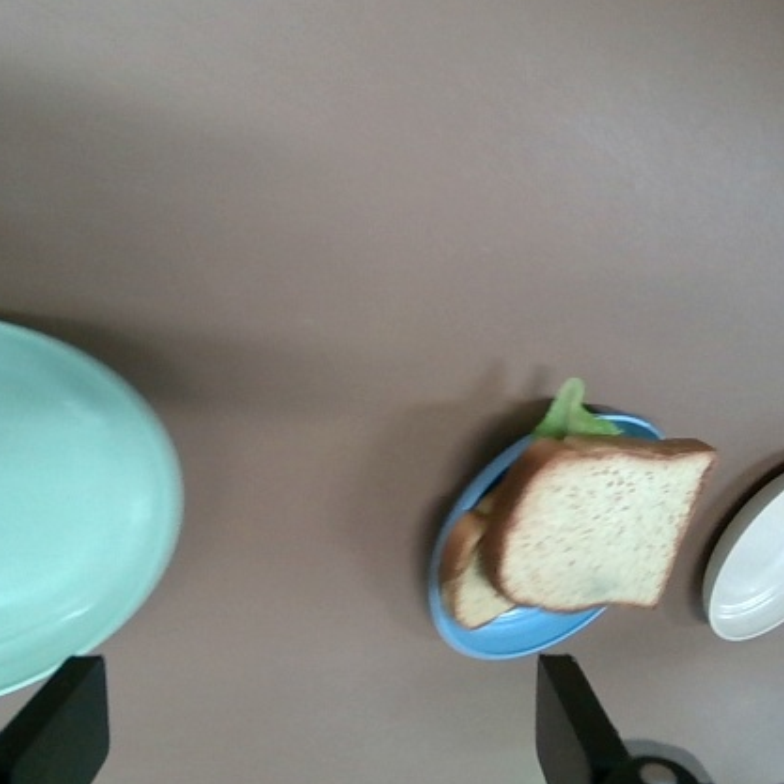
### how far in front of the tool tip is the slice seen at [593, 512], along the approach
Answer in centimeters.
25.2

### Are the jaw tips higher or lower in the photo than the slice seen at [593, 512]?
lower

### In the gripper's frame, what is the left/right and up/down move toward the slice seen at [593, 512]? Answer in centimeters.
right 13.8, down 2.8

